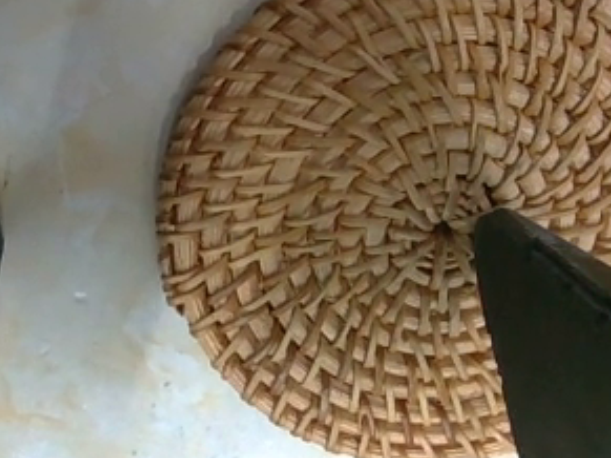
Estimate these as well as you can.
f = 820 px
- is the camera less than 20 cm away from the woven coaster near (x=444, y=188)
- yep
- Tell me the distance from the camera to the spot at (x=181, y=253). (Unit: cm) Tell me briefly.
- About 15.1 cm.
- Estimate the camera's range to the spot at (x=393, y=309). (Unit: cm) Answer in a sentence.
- I'd say 16.0 cm.
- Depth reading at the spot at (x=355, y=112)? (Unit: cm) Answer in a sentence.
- That's 14.4 cm.
